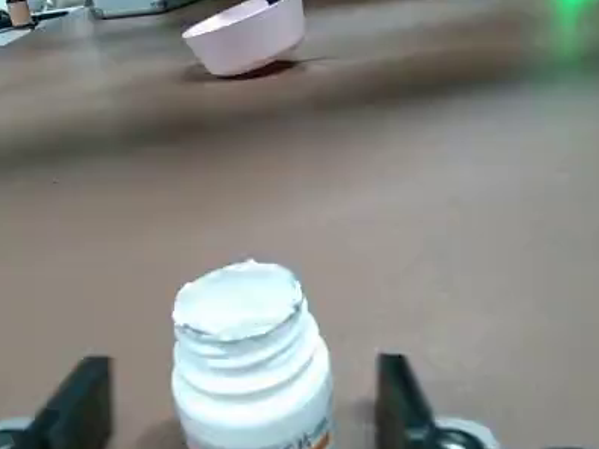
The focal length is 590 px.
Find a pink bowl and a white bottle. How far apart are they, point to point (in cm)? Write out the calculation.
Pink bowl: at (241, 40), depth ≈ 51.4 cm
White bottle: at (252, 370), depth ≈ 11.6 cm
Gap in the image plane ≈ 16.6 cm
Depth gap = 51.4 - 11.6 = 39.8 cm
Straight-line distance = √(gap in the image plane² + depth gap²) = √(16.6² + 39.8²) = 43.1 cm
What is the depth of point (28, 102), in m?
0.569
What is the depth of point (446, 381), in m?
0.166
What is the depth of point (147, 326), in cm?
20.9
